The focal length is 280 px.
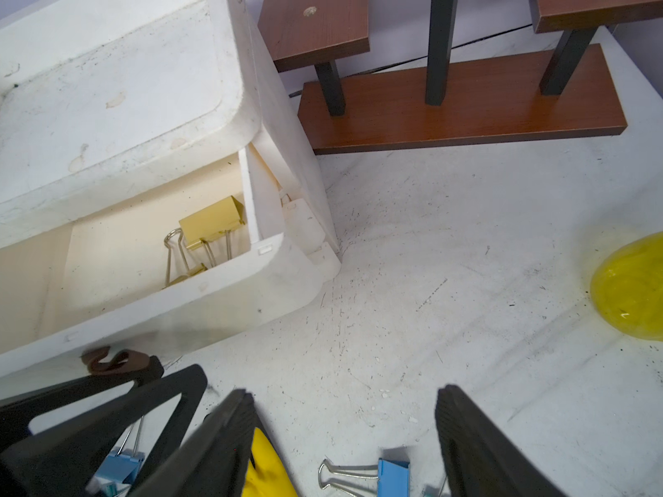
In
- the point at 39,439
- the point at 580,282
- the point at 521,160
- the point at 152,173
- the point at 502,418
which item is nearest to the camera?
the point at 39,439

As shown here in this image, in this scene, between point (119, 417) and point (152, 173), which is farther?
point (152, 173)

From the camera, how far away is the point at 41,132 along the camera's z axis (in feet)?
0.781

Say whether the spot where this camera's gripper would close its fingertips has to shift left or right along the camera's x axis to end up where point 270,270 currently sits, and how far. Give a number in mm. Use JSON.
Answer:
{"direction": "left", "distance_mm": 36}

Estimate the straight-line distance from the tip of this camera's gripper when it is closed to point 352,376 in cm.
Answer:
25.8

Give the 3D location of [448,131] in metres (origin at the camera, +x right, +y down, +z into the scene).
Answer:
(0.176, -0.164, 0.407)

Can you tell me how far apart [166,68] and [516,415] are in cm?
43.8

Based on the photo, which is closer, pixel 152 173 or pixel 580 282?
pixel 152 173

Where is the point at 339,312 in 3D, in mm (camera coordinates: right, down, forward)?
(11, 77, 368)

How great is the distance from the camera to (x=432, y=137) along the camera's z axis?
410mm

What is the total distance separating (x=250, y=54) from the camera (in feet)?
0.714

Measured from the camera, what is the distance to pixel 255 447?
0.317 metres

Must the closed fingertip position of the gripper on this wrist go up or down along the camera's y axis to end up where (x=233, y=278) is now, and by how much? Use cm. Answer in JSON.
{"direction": "up", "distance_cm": 3.4}

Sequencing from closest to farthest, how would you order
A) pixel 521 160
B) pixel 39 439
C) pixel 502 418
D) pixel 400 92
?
pixel 39 439 → pixel 502 418 → pixel 521 160 → pixel 400 92

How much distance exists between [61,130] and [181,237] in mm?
119

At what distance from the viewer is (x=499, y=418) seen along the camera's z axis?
0.931 feet

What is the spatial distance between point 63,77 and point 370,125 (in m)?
0.365

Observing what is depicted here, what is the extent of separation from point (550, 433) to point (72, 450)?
1.188 feet

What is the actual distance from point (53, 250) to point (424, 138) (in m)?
0.460

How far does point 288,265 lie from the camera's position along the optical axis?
161 millimetres

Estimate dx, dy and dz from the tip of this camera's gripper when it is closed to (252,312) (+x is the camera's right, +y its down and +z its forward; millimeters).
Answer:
(-56, -9, 92)

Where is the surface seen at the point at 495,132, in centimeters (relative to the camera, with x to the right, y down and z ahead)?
(23.5, -15.5, 38.7)

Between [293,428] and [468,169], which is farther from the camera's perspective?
[468,169]

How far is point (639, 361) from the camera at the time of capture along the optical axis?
0.269 metres

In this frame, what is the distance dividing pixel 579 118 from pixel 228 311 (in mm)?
484

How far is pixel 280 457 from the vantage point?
325mm

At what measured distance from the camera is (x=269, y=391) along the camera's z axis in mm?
354
